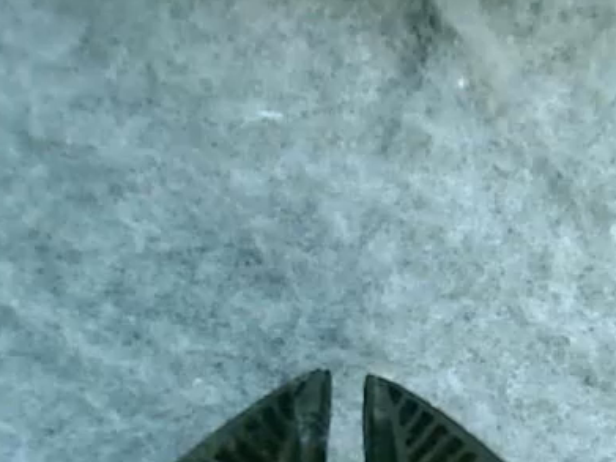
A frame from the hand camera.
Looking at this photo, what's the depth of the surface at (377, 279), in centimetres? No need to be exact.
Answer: 13
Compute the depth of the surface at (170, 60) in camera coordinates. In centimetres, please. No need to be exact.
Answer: 14
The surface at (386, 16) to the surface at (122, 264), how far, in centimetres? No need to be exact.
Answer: 7
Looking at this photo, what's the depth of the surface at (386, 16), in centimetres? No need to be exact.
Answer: 14
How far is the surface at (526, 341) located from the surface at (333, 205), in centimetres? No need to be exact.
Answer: 4
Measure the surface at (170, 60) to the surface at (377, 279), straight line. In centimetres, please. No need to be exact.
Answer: 5
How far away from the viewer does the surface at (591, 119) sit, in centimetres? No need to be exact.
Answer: 14
